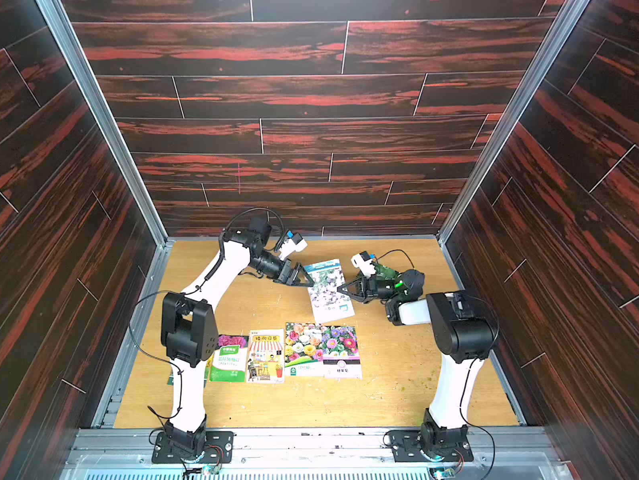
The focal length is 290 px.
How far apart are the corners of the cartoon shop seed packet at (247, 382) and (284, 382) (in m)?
0.110
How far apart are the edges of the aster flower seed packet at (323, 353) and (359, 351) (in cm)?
11.4
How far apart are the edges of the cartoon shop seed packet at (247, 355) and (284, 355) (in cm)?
11.4
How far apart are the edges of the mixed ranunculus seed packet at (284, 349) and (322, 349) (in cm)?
11.8
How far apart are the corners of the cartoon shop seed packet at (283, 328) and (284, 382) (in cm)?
16.6
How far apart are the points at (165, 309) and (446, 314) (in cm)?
53.4
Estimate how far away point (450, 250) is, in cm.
124.2
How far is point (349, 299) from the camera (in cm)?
83.7
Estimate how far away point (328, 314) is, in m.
0.823
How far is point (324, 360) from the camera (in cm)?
90.1
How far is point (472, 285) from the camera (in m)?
1.072
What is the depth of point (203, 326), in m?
0.522
